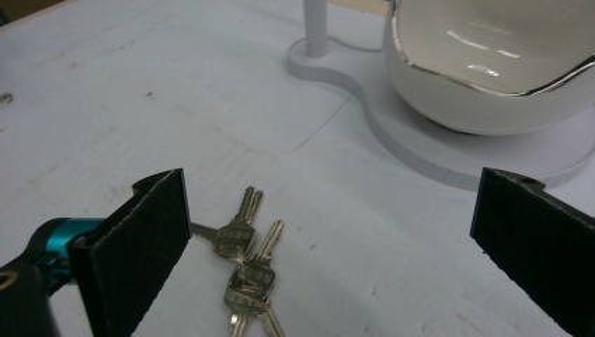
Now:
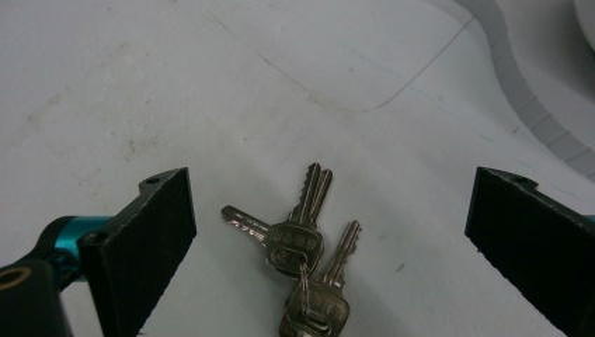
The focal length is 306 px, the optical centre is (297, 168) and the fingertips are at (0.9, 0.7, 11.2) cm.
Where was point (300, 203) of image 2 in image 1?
[239, 212]
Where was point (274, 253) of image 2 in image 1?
[220, 245]
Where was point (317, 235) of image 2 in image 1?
[251, 229]
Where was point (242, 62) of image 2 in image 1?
[200, 132]
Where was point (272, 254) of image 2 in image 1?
[219, 246]
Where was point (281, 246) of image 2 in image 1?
[225, 240]
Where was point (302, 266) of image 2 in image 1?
[239, 250]
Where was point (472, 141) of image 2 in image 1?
[356, 164]
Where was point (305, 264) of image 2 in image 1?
[242, 248]
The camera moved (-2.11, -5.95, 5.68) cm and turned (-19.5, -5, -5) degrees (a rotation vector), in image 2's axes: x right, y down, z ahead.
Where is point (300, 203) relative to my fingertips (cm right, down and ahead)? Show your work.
Same point in image 1: (239, 212)
Lens distortion: small
With the camera's turn undone = (239, 212) rotated by (19.5, 5, 5) degrees = (267, 103)
Shift in y = 103 − 203 = -100 px
Pixels from centre = 103 − 168 = -65 px
Depth = (focal length × move down − pixels from centre × move ahead) / shift = (306 × (-5.95) − (-65) × 5.68) / (-100) = (-1820.7 − (-369.2)) / (-100) = -1451.5 / (-100) = 14.5 cm
Right of the camera = (x − centre x) × depth / focal length = (300 − 297) × 14.5 / 306 = 0.1 cm
Down from the camera = (y − centre y) × depth / focal length = (203 − 168) × 14.5 / 306 = 1.7 cm
Offset = (right, down, depth) − fingertips = (0.1, 1.7, 14.5) − (0.9, 0.7, 11.2) = (-0.8, 1.0, 3.3) cm
Would closing now pinch that exact spot? no
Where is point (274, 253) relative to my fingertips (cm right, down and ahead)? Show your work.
Same point in image 1: (220, 245)
Lens distortion: small
With the camera's turn undone = (220, 245) rotated by (19.5, 5, 5) degrees = (248, 133)
Shift in y = 133 − 253 = -120 px
Pixels from centre = 133 − 168 = -35 px
Depth = (focal length × move down − pixels from centre × move ahead) / shift = (306 × (-5.95) − (-35) × 5.68) / (-120) = (-1820.7 − (-198.8)) / (-120) = -1621.9 / (-120) = 13.5 cm
Right of the camera = (x − centre x) × depth / focal length = (274 − 297) × 13.5 / 306 = -1.0 cm
Down from the camera = (y − centre y) × depth / focal length = (253 − 168) × 13.5 / 306 = 3.8 cm
Offset = (right, down, depth) − fingertips = (-1.0, 3.8, 13.5) − (0.9, 0.7, 11.2) = (-1.9, 3.1, 2.3) cm
Would closing now pinch that exact spot? no
